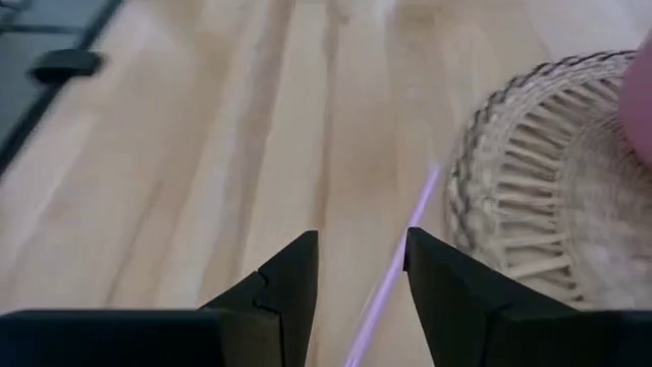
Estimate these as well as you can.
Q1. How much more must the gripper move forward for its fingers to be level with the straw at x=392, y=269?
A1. 2.6 in

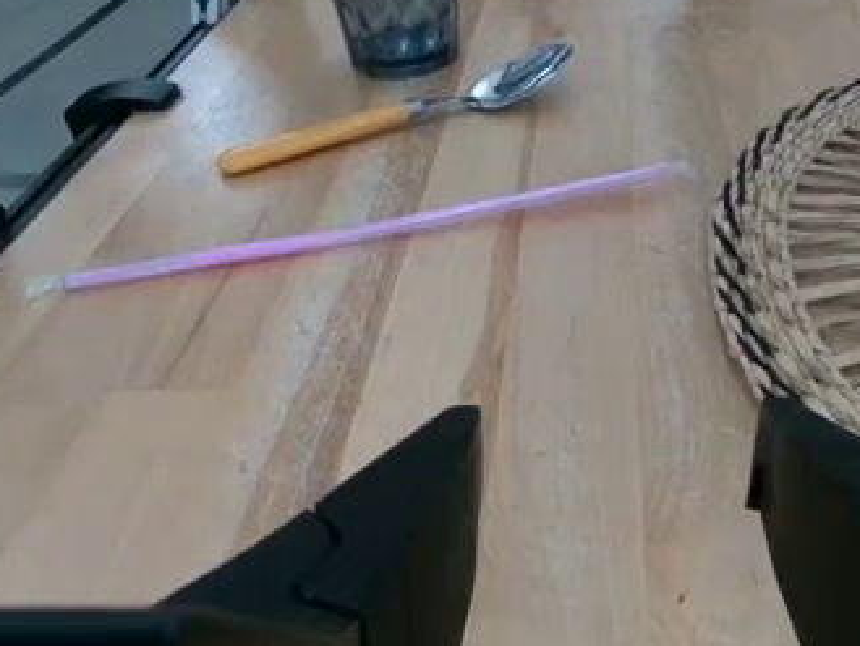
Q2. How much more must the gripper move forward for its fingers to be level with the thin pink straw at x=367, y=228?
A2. 10.0 in

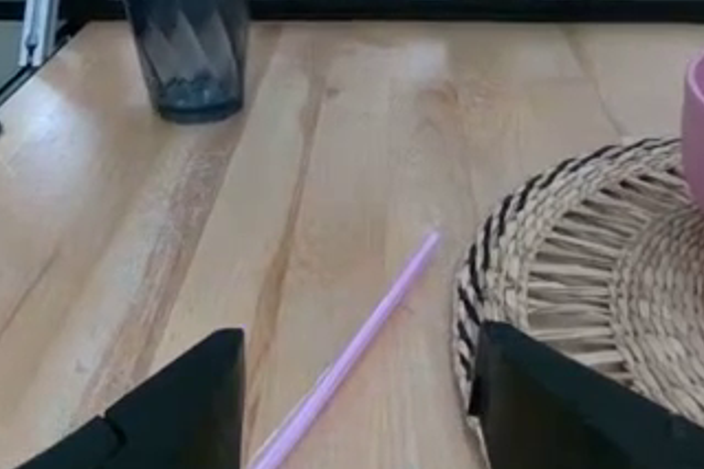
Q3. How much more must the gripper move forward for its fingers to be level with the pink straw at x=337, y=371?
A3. 5.9 in

